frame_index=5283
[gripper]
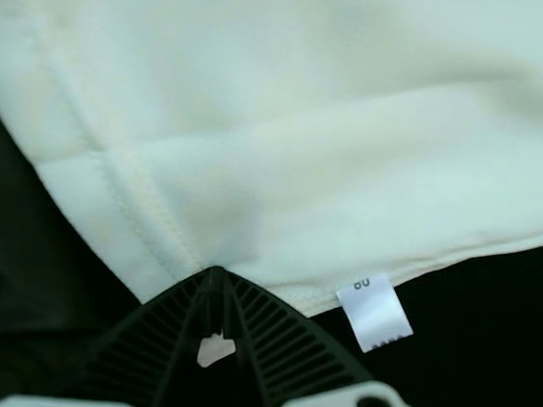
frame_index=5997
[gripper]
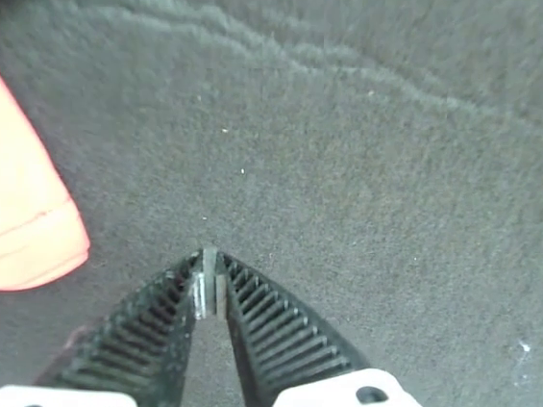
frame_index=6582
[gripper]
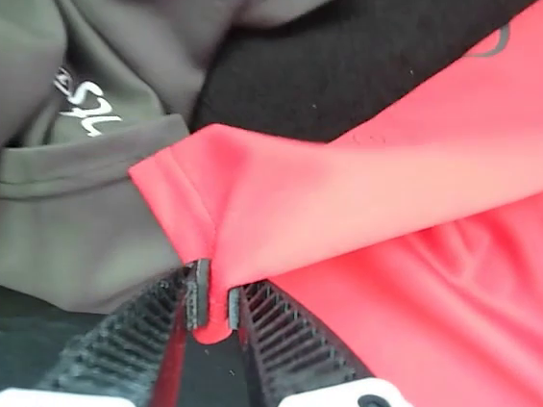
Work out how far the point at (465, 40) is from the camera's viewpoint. 19.0 cm
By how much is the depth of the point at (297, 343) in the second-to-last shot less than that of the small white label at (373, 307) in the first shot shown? 5.2 cm
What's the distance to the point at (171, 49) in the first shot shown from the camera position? 13.0 cm
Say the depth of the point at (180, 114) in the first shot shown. 13.3 cm
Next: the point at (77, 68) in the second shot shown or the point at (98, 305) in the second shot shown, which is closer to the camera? the point at (77, 68) in the second shot shown
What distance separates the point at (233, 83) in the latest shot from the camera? 20.8 cm
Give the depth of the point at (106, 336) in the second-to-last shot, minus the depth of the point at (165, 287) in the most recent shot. -2.2 cm
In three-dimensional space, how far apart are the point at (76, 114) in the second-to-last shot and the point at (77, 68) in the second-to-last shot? 1.9 cm
